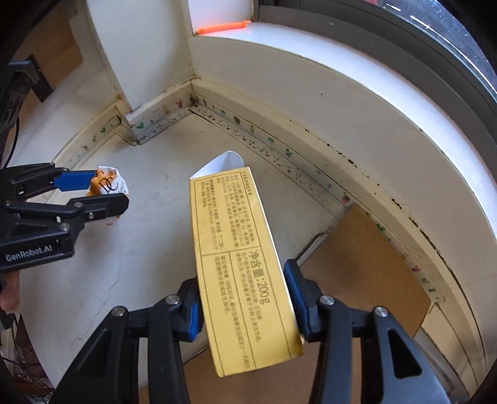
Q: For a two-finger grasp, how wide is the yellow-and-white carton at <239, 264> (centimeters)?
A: I'd say 3.9 cm.
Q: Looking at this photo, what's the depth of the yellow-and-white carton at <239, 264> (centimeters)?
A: Depth: 8.6 cm.
